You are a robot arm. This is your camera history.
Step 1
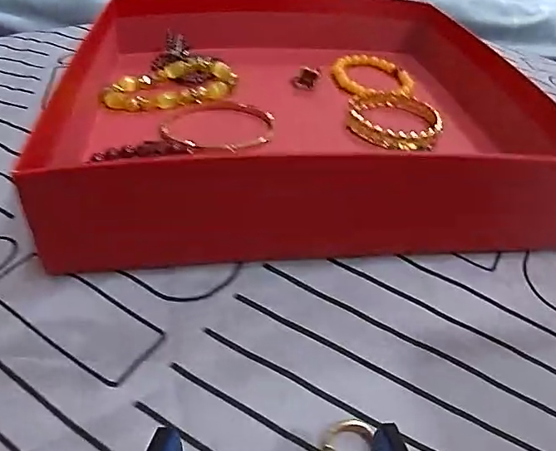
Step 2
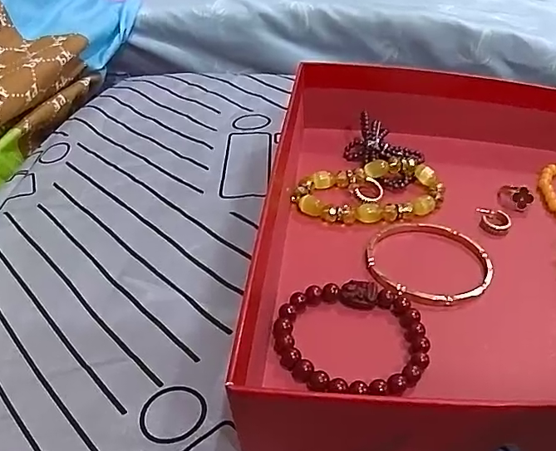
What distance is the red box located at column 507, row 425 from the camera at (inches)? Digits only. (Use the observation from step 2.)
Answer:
5.1
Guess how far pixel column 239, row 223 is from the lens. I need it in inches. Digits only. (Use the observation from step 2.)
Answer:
10.5
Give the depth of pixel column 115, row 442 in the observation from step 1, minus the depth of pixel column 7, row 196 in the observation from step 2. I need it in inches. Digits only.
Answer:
-6.6
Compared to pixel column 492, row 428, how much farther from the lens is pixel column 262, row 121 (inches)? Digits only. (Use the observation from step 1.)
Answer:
5.4
